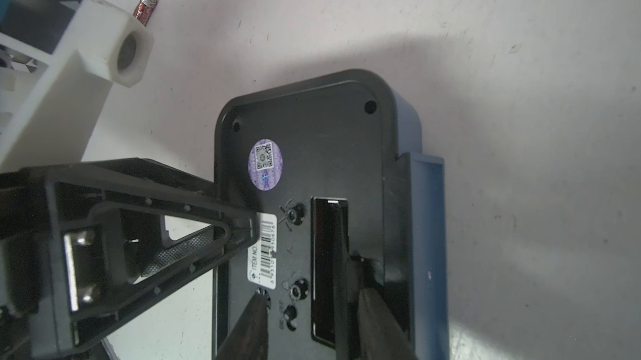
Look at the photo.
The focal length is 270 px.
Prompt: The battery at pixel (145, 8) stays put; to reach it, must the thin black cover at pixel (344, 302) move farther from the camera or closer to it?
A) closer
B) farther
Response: B

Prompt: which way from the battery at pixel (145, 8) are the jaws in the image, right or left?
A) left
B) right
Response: B

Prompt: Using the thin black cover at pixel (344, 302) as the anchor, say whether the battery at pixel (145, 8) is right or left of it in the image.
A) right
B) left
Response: B

